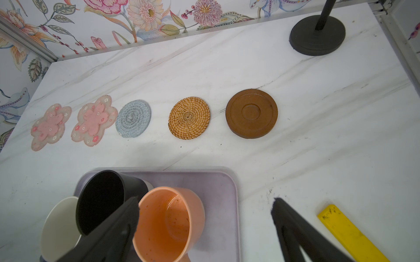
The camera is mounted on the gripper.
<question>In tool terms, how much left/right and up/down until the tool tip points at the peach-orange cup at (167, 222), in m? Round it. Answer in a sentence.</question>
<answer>0.07 meters to the left and 0.19 meters down should do it.</answer>
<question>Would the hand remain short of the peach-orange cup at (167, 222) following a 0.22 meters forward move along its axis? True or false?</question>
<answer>False</answer>
